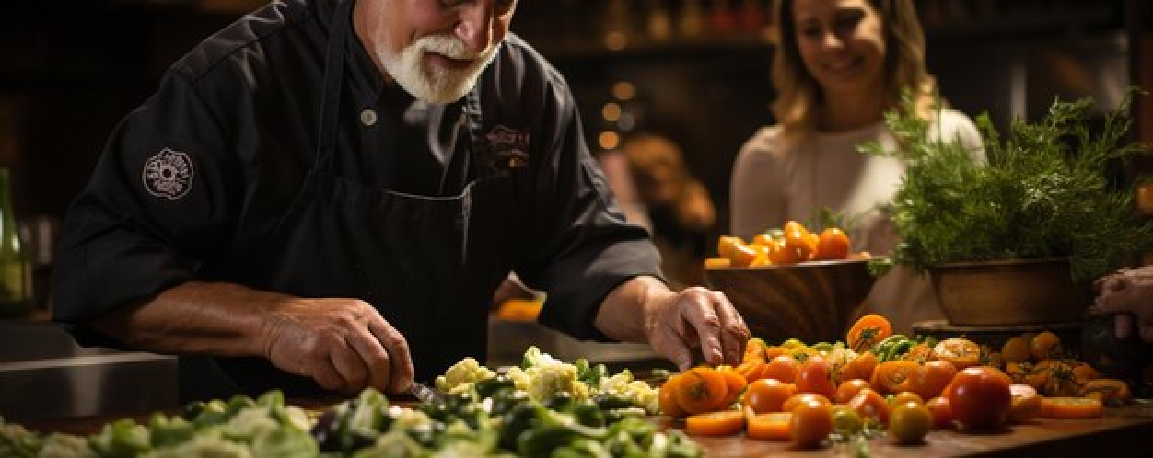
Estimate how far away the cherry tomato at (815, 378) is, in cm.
215.2
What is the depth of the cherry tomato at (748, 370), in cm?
229.2
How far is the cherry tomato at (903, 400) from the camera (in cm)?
197.3
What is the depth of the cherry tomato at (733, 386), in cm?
218.0
